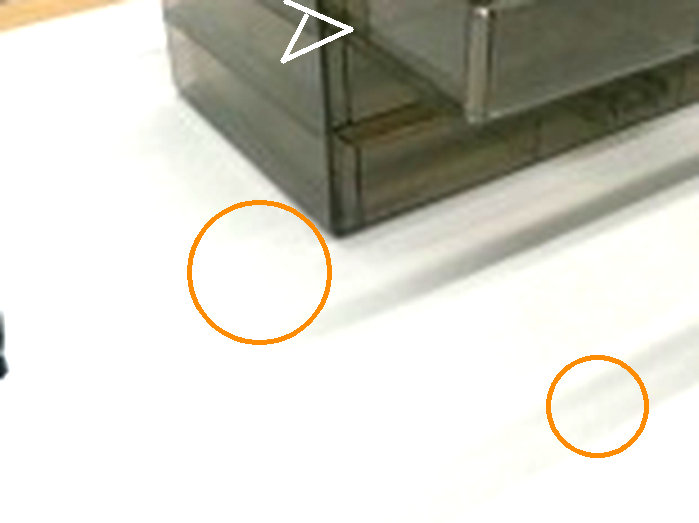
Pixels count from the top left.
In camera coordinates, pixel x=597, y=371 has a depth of 26.2 cm.
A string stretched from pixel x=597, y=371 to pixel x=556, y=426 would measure 2.3 cm.
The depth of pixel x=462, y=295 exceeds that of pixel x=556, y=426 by 4.5 cm.
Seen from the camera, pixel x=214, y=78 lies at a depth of 36.5 cm.
